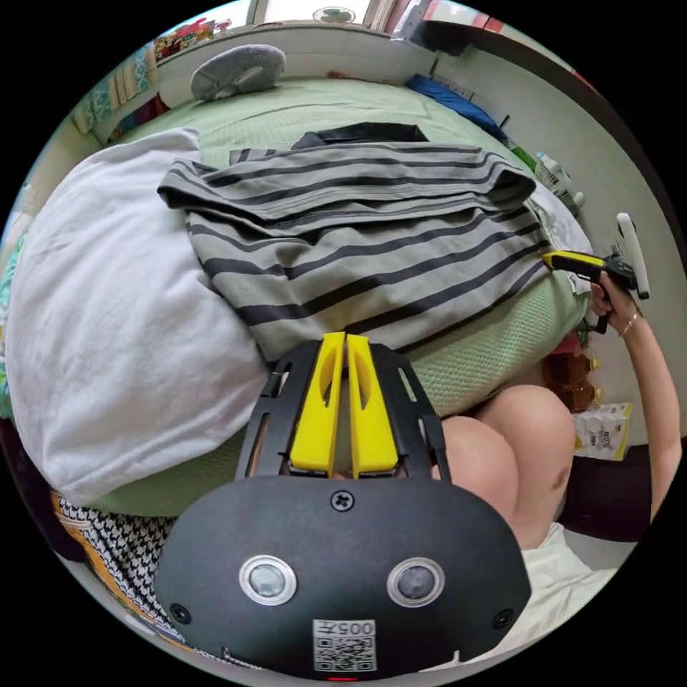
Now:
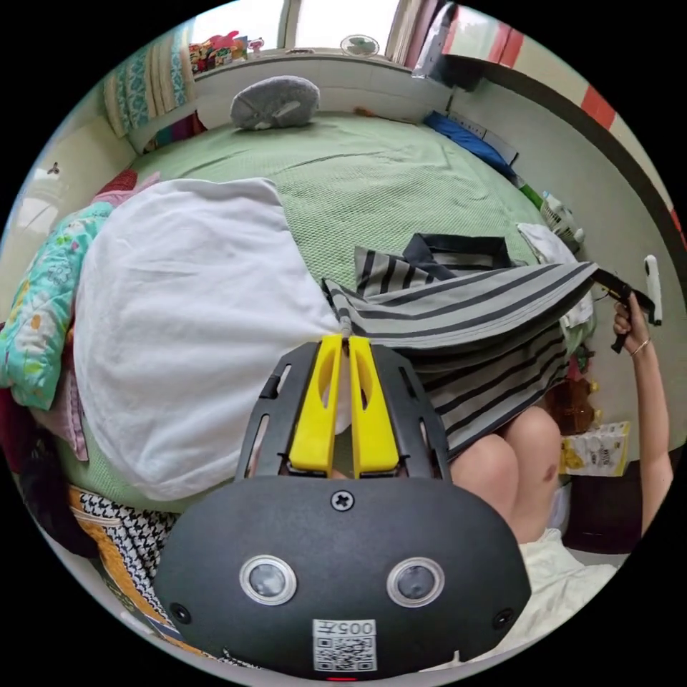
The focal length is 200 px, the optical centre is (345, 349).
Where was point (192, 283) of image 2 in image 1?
[70, 250]
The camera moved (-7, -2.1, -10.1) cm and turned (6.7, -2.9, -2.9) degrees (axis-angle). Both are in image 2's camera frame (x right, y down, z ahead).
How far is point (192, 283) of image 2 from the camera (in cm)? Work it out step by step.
Same point in image 1: (70, 250)
Lens distortion: too large to triangulate
Estimated depth ≈ 16.7 cm
